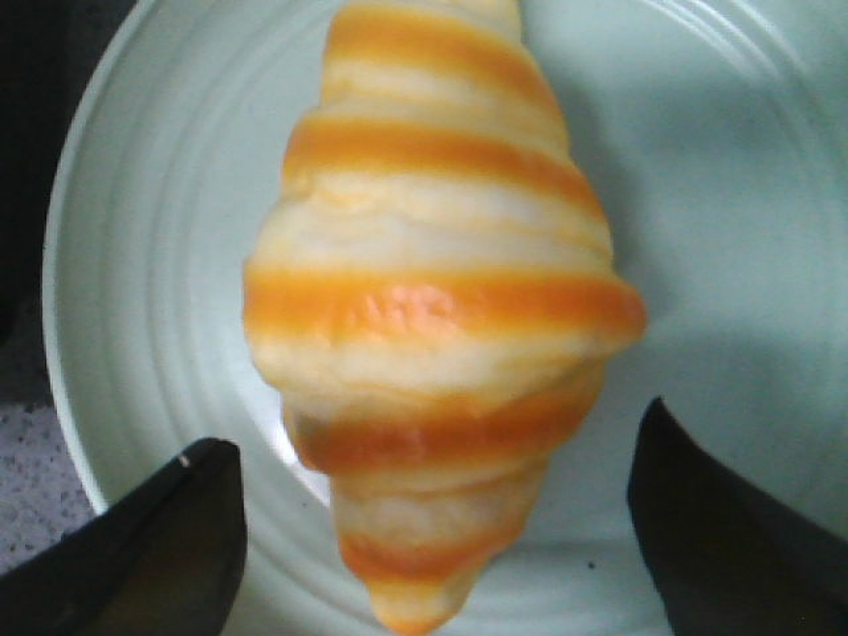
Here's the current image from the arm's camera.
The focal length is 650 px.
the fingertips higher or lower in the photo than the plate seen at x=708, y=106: lower
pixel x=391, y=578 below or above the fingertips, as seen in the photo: below
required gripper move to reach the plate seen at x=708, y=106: right by 64mm, up by 60mm, forward by 64mm
